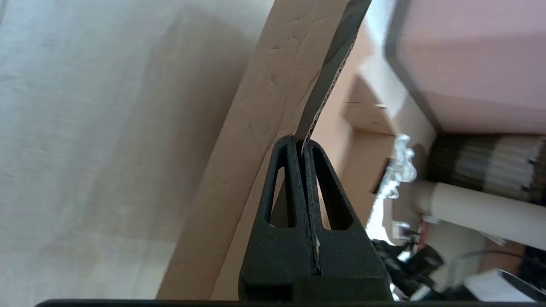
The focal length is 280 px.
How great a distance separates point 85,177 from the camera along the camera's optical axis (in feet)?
0.94

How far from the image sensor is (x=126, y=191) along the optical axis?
0.29 m

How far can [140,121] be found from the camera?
0.30 meters

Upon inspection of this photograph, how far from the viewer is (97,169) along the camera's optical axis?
29.6 cm

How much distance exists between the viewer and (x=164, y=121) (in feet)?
0.98

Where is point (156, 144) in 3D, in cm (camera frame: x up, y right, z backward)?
(1.3, -12.6, -30.0)

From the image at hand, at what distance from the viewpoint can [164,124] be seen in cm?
29.9

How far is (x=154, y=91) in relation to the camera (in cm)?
29.9

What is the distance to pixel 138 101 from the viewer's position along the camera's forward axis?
0.30 metres

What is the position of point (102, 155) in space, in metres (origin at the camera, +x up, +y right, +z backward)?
(0.001, -0.184, -0.298)

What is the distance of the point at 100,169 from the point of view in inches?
11.67
